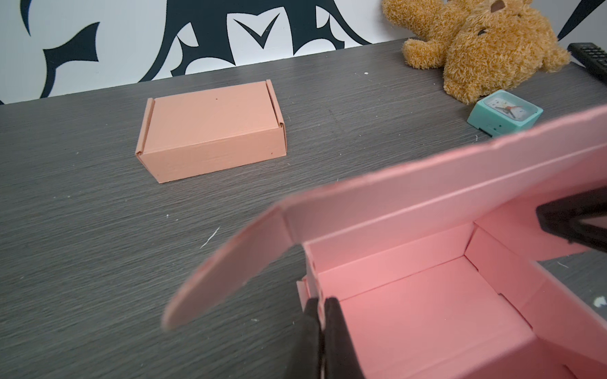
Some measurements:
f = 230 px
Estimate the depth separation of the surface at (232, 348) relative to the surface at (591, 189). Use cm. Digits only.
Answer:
7.8
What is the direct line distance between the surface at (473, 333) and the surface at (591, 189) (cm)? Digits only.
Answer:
12.3
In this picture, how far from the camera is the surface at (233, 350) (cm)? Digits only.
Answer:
17.5
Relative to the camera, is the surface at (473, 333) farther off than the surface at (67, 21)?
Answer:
No
